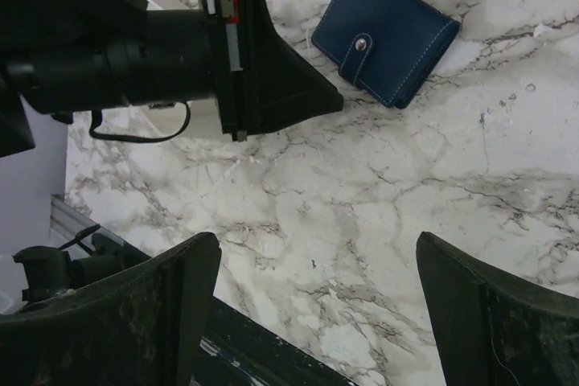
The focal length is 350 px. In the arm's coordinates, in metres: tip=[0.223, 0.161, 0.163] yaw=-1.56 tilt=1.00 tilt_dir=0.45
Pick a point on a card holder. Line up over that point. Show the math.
Card holder: pixel (387, 38)
Spot straight below the gripper: (430, 217)
Gap right in the picture ≈ -0.025 m
Gap up in the picture ≈ 0.138 m
Picture right, in the arm's axes = (cos(yaw), sin(yaw)) = (cos(-1.56), sin(-1.56)) = (0.011, -1.000)
Picture up, in the arm's axes = (-sin(yaw), cos(yaw)) = (1.000, 0.011)
Move = gap right · picture right + gap up · picture up = -0.025 · (0.011, -1.000) + 0.138 · (1.000, 0.011) = (0.138, 0.027) m
New position = tip + move = (0.223, 0.161) + (0.138, 0.027) = (0.361, 0.188) m
Length of the move = √(0.138² + 0.027²) = 0.141 m
Lined up before moving (within 0.02 m)? 0.141 ≥ 0.02, so no
